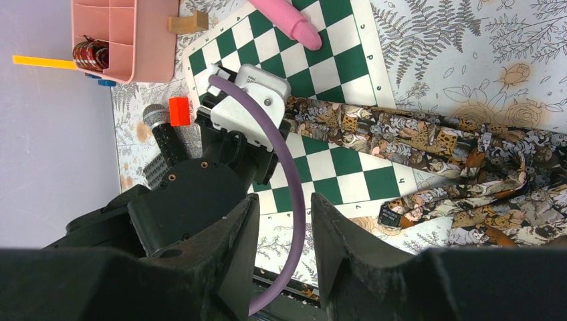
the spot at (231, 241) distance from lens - 8.6 cm.
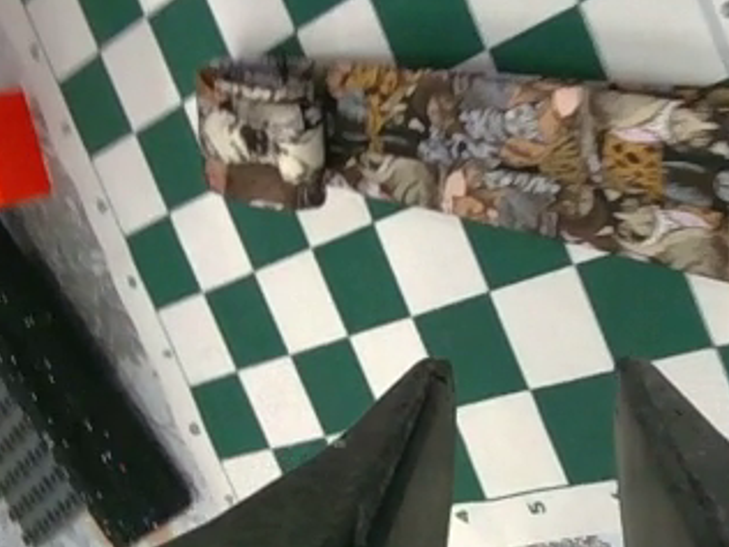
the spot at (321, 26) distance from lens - 35.9 cm.
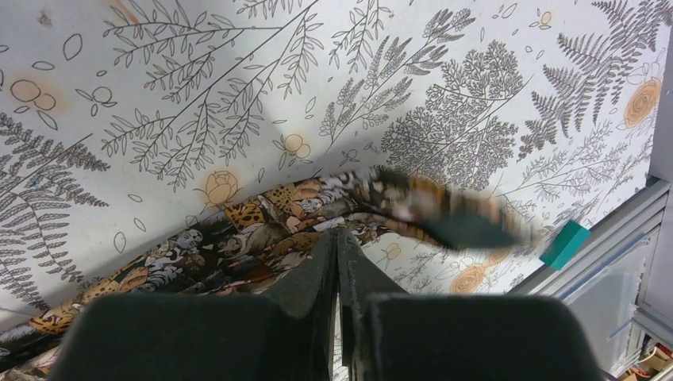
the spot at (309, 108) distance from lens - 17.7 cm.
